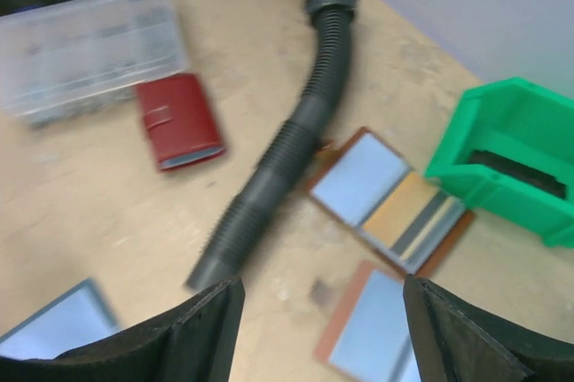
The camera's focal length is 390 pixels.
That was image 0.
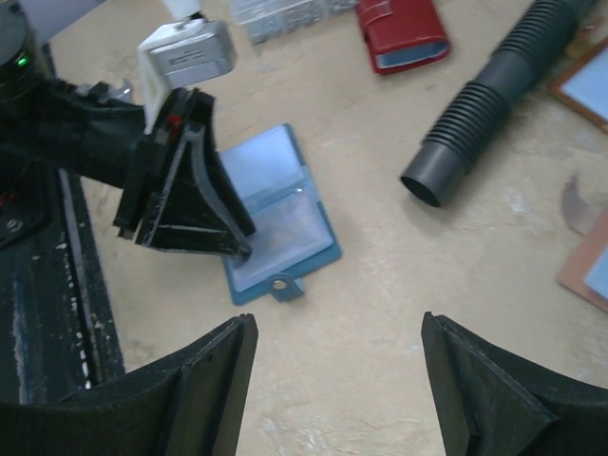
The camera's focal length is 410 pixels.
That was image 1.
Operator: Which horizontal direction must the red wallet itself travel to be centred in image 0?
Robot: right
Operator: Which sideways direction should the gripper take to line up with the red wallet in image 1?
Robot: right
